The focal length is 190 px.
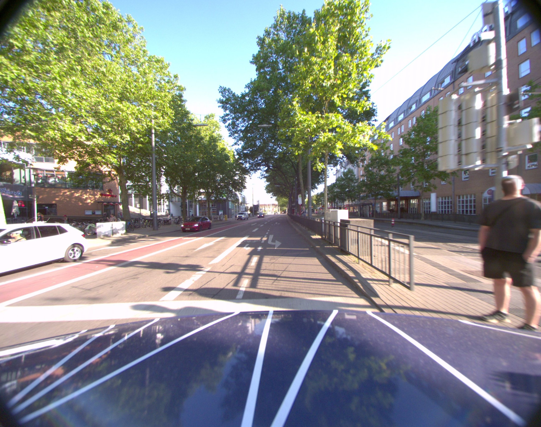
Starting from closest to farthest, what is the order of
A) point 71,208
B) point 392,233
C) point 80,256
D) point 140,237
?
point 80,256 < point 392,233 < point 140,237 < point 71,208

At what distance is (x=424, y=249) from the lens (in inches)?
290

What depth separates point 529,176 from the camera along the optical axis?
22003mm

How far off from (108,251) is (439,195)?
46533 millimetres

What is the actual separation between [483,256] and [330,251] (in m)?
4.69

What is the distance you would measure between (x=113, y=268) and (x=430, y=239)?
14513 mm

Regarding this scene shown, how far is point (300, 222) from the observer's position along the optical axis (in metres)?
18.1

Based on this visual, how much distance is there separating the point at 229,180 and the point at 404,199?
40.4m

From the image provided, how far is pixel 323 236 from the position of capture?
880cm

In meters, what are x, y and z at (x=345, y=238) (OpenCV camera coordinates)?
(2.40, 0.75, 6.21)

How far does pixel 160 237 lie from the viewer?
47.5 ft

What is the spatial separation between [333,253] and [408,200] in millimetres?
46755

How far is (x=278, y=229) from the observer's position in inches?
701

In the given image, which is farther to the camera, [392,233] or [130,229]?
[130,229]

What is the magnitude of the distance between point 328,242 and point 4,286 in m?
9.85

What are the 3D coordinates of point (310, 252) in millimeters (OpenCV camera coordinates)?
(1504, 1446, 7438)

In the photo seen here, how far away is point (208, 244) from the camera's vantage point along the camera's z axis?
10521 mm

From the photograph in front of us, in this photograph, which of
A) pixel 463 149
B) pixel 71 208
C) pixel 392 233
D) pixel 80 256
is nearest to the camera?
pixel 463 149

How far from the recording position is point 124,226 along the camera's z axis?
1448 centimetres

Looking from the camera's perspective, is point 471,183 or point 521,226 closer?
point 521,226

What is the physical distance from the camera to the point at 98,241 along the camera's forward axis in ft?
39.0

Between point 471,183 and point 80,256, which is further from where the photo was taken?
point 471,183

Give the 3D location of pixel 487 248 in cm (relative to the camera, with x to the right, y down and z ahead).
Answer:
(272, 42, 239)
